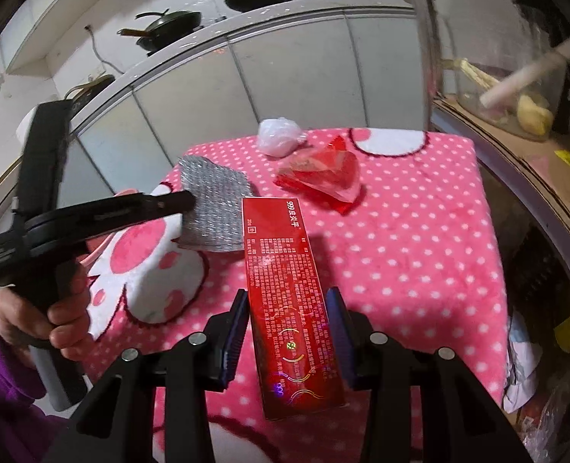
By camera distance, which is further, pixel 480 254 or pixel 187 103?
pixel 187 103

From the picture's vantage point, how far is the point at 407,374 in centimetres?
5.5

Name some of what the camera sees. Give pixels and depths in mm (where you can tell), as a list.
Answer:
- crumpled white plastic ball (279,139): 305 mm
- red wrapper (325,177): 198 mm
- glass jar (516,97)
- long red box (283,265): 125 mm
- sheet (214,207): 220 mm

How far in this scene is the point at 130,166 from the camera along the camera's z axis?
83.7cm

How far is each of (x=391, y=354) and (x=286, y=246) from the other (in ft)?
0.274

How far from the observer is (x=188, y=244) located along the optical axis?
201 mm

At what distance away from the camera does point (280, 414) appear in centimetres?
7.7

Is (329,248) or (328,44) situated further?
(328,44)

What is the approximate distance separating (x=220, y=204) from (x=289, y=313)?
149mm

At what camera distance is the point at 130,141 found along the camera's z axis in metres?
0.758

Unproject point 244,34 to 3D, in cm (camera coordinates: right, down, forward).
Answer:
(-13.0, -62.7, 54.6)

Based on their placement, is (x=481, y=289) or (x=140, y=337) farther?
(x=140, y=337)

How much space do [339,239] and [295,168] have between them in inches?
3.05

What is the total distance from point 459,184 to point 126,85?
983 mm

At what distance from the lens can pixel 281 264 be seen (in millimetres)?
125

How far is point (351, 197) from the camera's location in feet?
0.701

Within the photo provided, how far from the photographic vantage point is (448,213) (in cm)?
18.7

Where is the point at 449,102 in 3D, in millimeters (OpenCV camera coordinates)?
(268, -214, 272)
